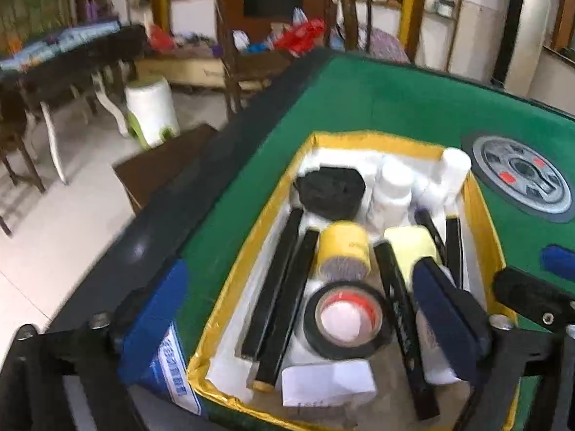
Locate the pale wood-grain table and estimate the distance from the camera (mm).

pale wood-grain table not found

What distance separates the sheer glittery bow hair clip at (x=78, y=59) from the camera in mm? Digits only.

can't see any sheer glittery bow hair clip

At which pixel can you see the green table, and how far away, in mm?

(x=401, y=100), 541 millimeters

Check whether the camera can see a pale yellow block. Write 1 for yes and 0 for no.

1

Find a yellow-rimmed white box and give the pixel.

(x=255, y=242)

